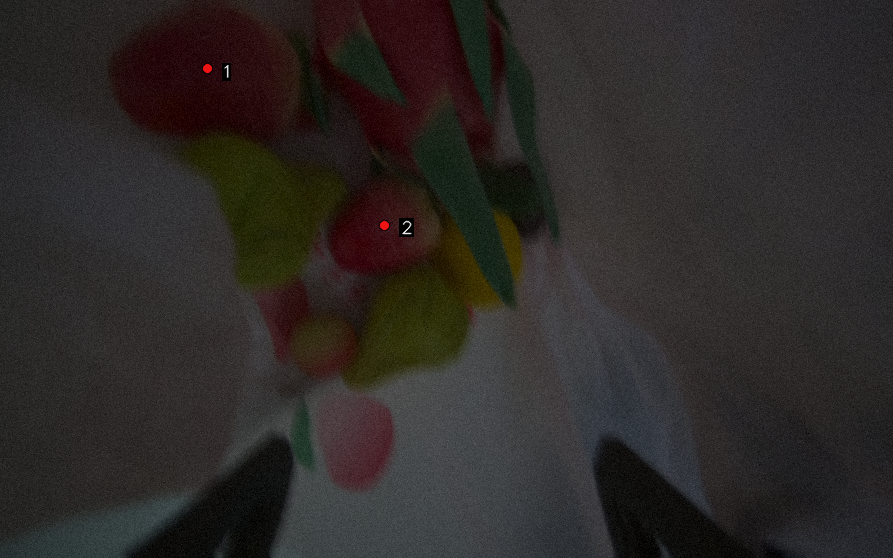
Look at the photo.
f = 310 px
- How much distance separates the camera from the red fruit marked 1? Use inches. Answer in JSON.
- {"estimate_in": 4.8}
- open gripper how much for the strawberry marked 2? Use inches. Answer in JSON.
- {"estimate_in": 2.7}
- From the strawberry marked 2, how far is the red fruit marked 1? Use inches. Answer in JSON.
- {"estimate_in": 4.0}
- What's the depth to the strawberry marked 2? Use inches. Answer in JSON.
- {"estimate_in": 7.6}
